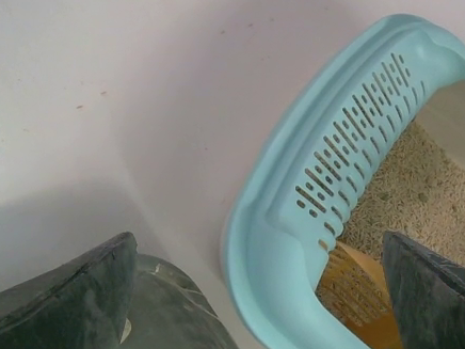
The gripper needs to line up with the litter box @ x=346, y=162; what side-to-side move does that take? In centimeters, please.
6.3 centimeters right
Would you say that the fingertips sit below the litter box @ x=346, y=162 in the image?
yes
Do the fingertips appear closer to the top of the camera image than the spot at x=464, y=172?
no
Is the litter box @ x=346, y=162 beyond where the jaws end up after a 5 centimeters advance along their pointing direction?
yes
